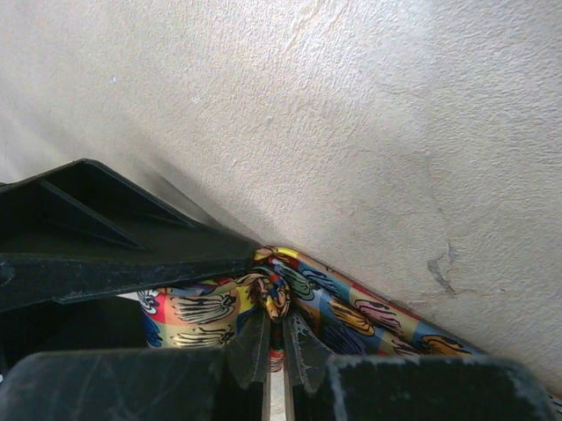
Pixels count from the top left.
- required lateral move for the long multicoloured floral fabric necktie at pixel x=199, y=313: Left.
